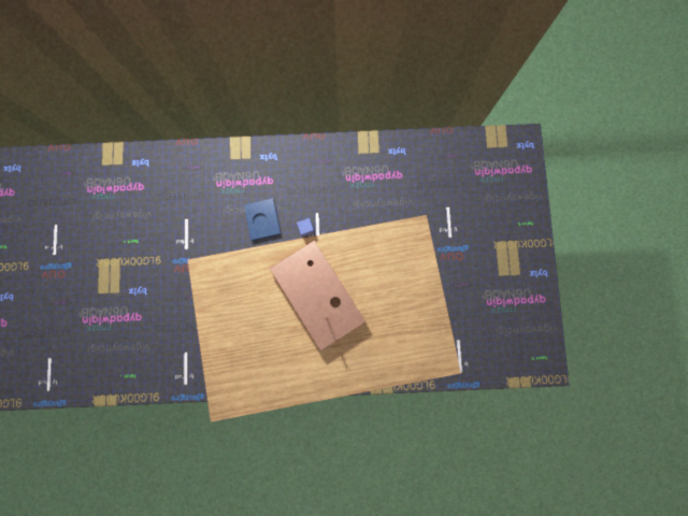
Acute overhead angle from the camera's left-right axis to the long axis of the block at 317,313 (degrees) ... 57°
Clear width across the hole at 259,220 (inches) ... 1.2 inches
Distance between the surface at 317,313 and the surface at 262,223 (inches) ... 8.4 inches
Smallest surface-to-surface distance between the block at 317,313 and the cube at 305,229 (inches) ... 0.8 inches
